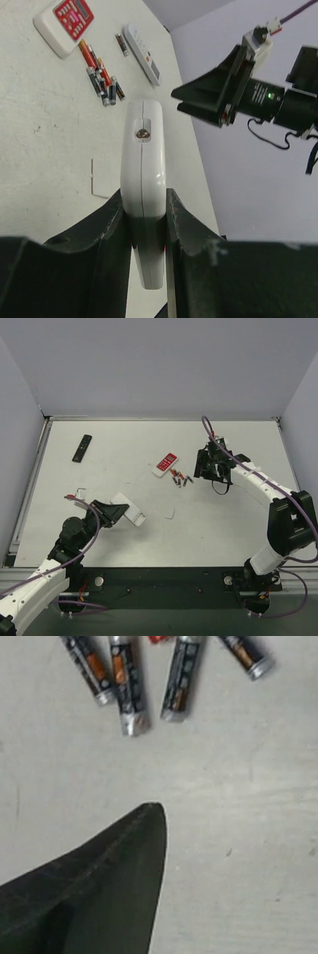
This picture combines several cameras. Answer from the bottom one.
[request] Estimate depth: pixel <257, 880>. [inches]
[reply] Approx. 10.0 inches.
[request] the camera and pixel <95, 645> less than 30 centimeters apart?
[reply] Yep.
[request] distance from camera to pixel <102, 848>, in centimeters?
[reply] Approx. 11.4 centimeters.
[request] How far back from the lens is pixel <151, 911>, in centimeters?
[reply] Approx. 14.1 centimeters.
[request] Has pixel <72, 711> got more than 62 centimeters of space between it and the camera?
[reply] Nope.
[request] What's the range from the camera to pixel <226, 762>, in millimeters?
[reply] Approx. 242 millimeters.
